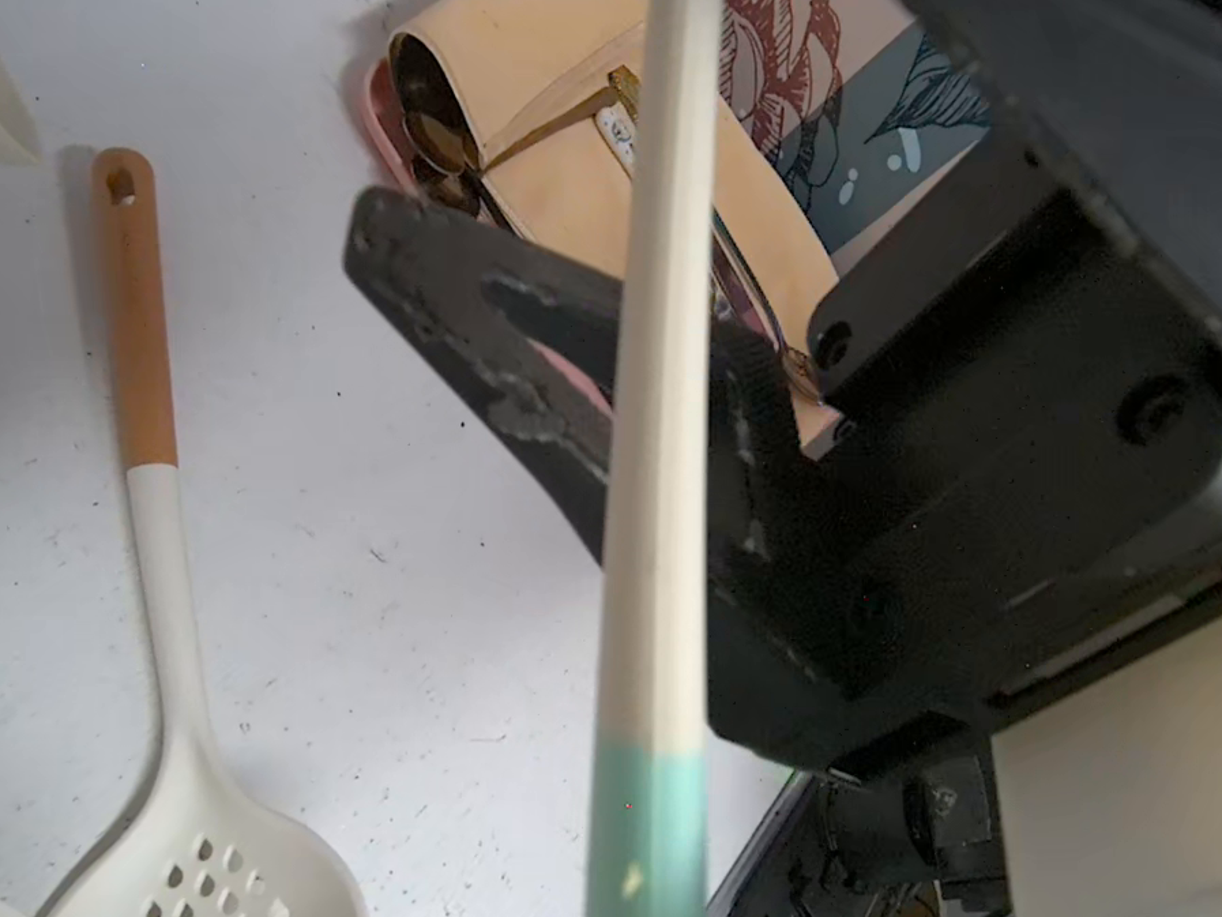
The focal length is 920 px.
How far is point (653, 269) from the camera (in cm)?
8.8
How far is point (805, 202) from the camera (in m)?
0.71
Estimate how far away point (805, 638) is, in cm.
12.8
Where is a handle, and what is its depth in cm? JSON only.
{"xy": [120, 175], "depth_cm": 35.9}
